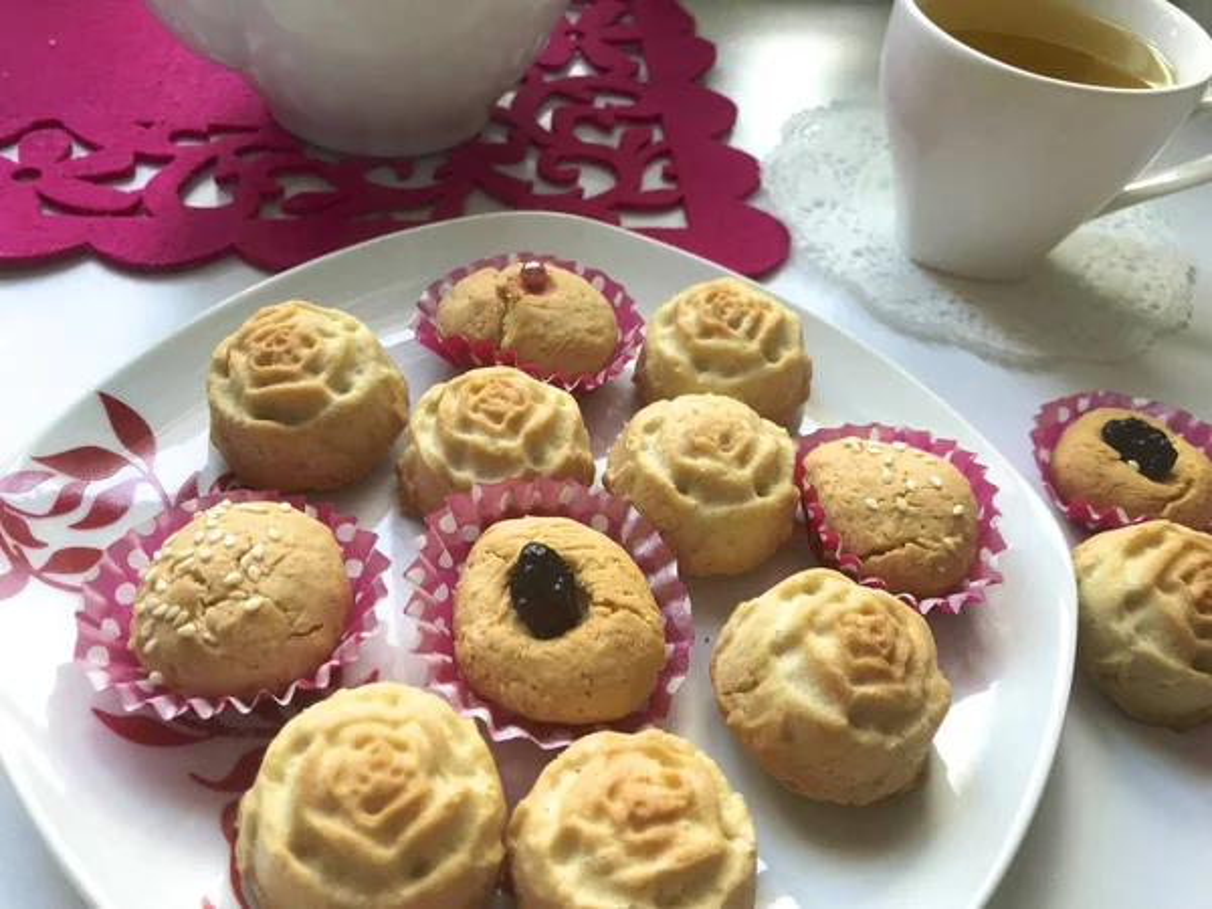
Q: Which is the closer of the two, the white lace doily or the sesame seed cookie located at [241, 602]?
A: The sesame seed cookie
Q: Find how much deeper the point at [1000, 283] is than the round golden cookie located at [831, 687] in this image.
A: 140mm
Q: From where this photo was taken, how far away is the dark jam filling located at [546, 592]?
A: 327mm
Q: The pink paper cupcake liner located at [124, 586] is less than 200mm from camera, true? (Y/N)
A: N
Q: From the camera's point of view, is the point at [1114, 643] or the point at [635, 39] farther away?
A: The point at [635, 39]
